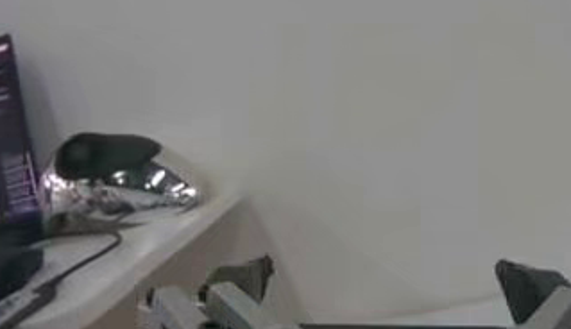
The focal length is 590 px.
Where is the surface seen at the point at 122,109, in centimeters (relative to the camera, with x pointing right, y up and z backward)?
(-20.5, 7.1, -78.5)

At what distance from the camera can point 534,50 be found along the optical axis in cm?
62.9

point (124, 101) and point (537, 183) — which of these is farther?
point (124, 101)

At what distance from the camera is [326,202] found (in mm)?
738

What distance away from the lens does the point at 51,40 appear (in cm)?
79.1

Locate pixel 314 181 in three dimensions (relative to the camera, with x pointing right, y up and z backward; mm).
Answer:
(38, -20, -736)

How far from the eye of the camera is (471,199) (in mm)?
686

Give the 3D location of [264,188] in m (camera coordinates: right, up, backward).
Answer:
(-0.024, -0.029, -0.757)

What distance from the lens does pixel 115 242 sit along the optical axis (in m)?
0.610

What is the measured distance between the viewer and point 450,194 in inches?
27.24

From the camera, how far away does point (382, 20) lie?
2.194 feet

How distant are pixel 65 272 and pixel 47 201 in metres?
0.228

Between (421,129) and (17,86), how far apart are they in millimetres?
510

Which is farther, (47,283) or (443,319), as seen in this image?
(443,319)

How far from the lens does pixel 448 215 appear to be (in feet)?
2.292

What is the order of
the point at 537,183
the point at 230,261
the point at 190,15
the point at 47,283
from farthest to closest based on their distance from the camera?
the point at 230,261
the point at 190,15
the point at 537,183
the point at 47,283

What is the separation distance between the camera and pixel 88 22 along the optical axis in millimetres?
770

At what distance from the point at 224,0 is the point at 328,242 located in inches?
12.71

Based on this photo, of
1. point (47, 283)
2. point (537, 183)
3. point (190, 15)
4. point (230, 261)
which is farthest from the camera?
point (230, 261)

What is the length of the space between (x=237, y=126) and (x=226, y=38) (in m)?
0.108

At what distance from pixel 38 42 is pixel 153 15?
16.4 cm

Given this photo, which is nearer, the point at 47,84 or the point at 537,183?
the point at 537,183

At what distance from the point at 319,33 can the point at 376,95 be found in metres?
0.101
